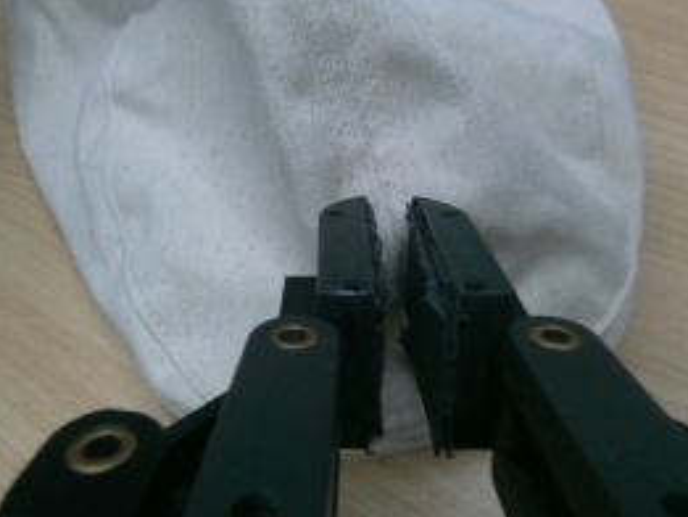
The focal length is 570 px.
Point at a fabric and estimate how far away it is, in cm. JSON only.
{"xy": [291, 51], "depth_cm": 11.6}
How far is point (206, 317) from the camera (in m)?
0.133
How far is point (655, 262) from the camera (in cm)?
16.1
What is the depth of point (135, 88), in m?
0.167
